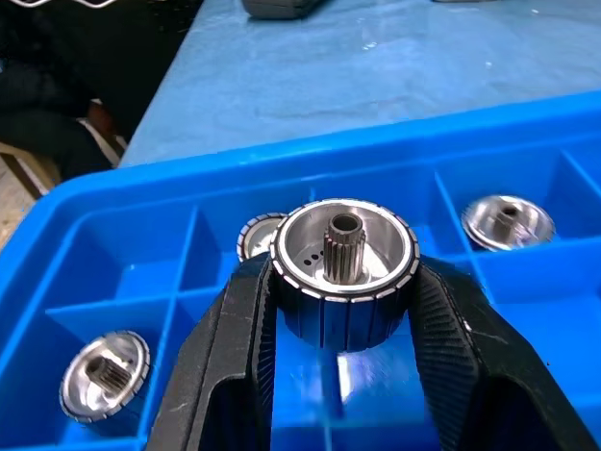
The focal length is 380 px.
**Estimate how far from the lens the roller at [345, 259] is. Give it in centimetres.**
8.3 cm.

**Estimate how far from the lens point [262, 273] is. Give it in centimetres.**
8.1 cm.

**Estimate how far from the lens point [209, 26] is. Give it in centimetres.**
50.2 cm.

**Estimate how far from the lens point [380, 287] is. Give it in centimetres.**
7.9 cm.

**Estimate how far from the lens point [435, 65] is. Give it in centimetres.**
31.1 cm.

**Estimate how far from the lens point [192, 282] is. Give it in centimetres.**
15.8 cm.

